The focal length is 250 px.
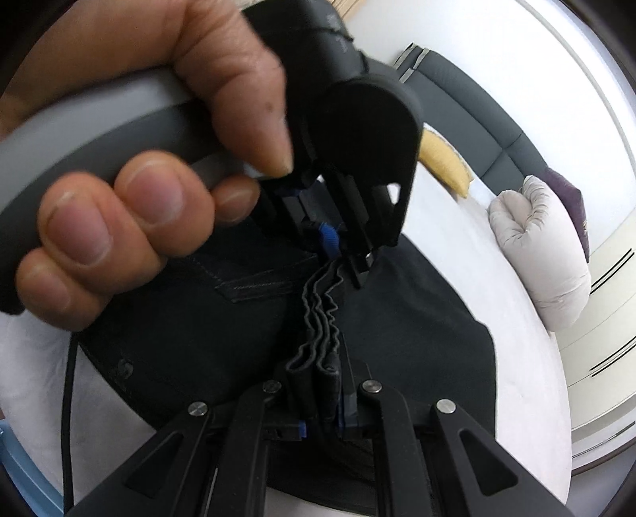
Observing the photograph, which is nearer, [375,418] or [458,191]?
[375,418]

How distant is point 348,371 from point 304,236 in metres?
0.09

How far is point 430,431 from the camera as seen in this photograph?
0.209 ft

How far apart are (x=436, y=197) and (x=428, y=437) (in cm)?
57.4

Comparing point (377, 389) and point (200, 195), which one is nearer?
point (200, 195)

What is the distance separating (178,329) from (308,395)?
75mm

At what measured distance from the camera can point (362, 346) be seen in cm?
15.6

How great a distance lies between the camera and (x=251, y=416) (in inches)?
2.57

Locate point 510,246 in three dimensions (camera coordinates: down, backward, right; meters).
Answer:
(-0.102, -0.718, 0.708)

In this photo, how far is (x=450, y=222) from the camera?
477 millimetres

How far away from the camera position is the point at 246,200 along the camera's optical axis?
75mm

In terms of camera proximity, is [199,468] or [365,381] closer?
[199,468]

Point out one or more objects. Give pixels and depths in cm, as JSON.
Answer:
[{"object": "dark headboard", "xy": [477, 119], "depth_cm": 115.9}, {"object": "yellow cushion", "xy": [445, 167], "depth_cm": 68.1}]

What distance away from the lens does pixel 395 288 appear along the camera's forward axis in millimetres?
206

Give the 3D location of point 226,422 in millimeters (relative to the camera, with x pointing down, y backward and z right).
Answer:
(49, -67, -31)

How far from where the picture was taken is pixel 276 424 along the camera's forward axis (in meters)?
0.07

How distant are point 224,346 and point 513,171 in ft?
6.41

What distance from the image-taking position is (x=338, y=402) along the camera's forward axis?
0.255 feet
